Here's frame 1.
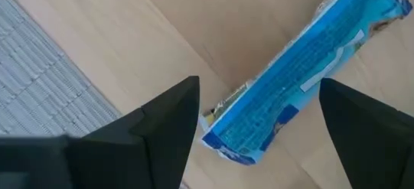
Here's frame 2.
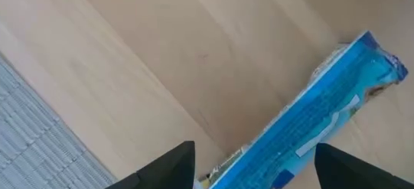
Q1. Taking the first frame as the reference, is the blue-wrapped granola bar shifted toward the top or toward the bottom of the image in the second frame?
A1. toward the bottom

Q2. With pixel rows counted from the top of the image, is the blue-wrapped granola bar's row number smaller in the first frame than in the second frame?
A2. yes

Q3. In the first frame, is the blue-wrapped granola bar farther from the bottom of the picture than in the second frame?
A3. yes

